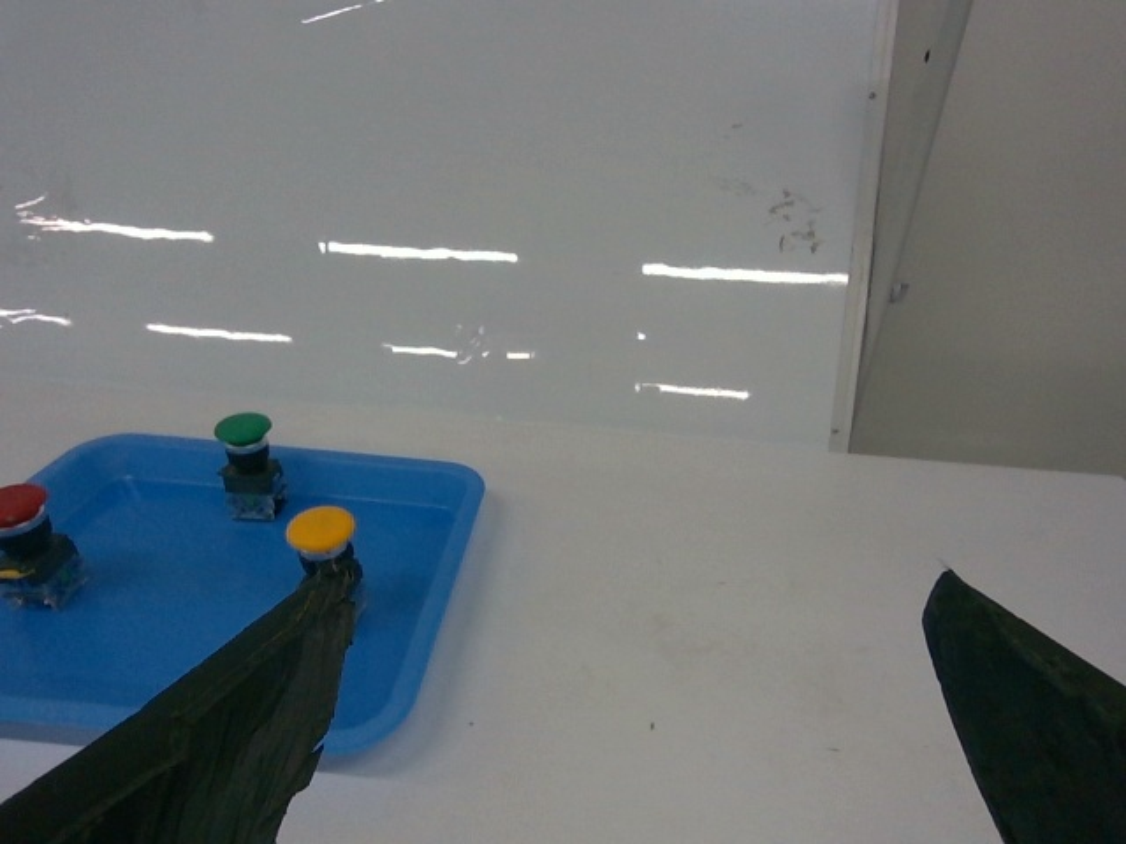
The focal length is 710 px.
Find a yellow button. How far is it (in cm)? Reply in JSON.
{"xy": [322, 528], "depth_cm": 40.7}
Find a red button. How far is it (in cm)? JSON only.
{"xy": [32, 500], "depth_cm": 41.2}
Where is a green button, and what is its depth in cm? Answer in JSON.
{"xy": [243, 429], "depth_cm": 49.3}
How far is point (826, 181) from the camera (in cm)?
66.4
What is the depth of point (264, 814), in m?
0.079
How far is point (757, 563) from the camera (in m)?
0.527
